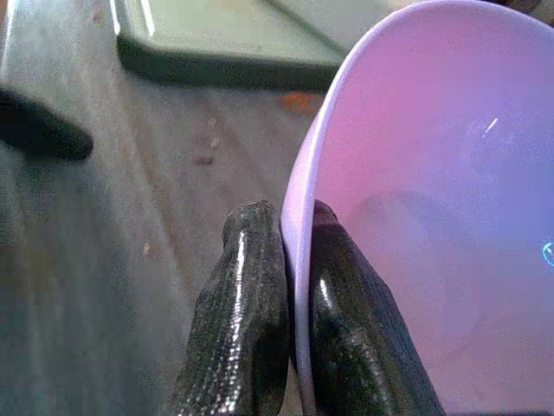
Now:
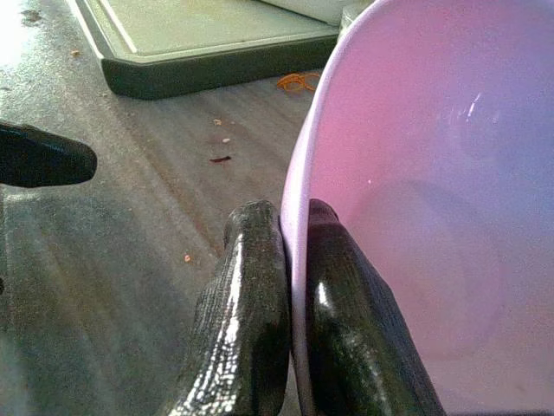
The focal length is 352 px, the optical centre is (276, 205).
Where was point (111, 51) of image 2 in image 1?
[130, 27]
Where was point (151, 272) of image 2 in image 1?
[109, 253]
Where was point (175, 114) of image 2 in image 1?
[174, 104]
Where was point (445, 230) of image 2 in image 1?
hidden
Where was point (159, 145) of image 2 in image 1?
[151, 131]
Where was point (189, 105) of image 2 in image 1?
[190, 98]
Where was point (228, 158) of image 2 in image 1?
[211, 160]
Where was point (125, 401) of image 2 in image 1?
[53, 368]
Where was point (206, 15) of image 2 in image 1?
[231, 12]
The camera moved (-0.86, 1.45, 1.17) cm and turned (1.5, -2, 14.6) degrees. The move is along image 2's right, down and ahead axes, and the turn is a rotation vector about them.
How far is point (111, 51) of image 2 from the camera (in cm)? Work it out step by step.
In image 1: (130, 27)
Lens distortion: small
Corrected for the turn = (130, 27) rotated by (-1.5, 2, -14.6) degrees = (108, 81)
Disparity in y = 81 − 51 = 30 px
Pixels from centre = 81 − 205 = -124 px
Depth = (focal length × move down − pixels from centre × move ahead) ÷ disparity = (352 × 1.45 − (-124) × 1.17) ÷ 30 = (510.4 − (-145.08)) ÷ 30 = 655.48 ÷ 30 = 21.8 cm
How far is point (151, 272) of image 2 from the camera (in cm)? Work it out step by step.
In image 1: (109, 253)
Lens distortion: small
Corrected for the turn = (109, 253) rotated by (-1.5, 2, -14.6) degrees = (141, 300)
Disparity in y = 300 − 272 = 28 px
Pixels from centre = 300 − 205 = 95 px
Depth = (focal length × move down − pixels from centre × move ahead) ÷ disparity = (352 × 1.45 − 95 × 1.17) ÷ 28 = (510.4 − 111.15) ÷ 28 = 399.25 ÷ 28 = 14.3 cm
